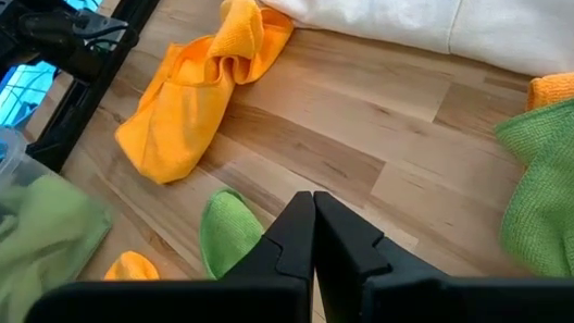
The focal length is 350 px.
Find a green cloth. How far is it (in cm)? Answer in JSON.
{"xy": [231, 231], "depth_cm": 30.7}
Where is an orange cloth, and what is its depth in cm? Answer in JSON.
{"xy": [552, 89], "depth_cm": 21.4}
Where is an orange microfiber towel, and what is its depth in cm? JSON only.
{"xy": [165, 134], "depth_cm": 40.3}
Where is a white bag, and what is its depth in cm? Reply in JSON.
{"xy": [516, 9], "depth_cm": 24.8}
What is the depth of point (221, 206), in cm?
31.2
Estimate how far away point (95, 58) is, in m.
0.537
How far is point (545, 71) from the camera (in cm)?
23.8
